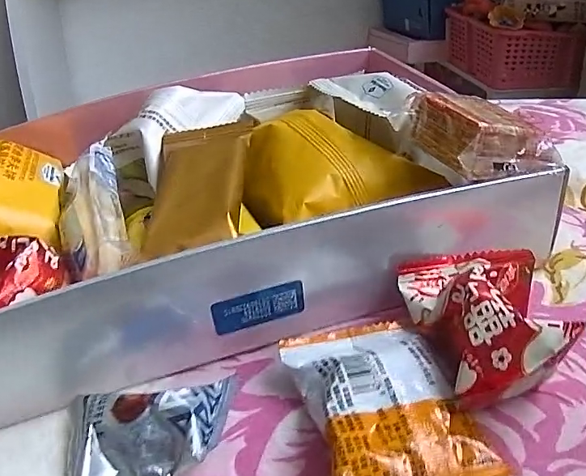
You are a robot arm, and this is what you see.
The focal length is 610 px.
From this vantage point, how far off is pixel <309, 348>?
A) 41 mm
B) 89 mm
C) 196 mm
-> C
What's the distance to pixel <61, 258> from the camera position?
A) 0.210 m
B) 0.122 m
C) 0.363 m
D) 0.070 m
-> A
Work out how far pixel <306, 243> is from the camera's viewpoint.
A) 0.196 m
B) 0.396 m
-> A
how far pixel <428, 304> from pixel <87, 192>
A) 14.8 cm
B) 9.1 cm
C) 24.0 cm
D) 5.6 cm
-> A
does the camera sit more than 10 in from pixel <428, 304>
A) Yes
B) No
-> B
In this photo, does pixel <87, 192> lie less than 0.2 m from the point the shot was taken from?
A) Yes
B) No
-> B
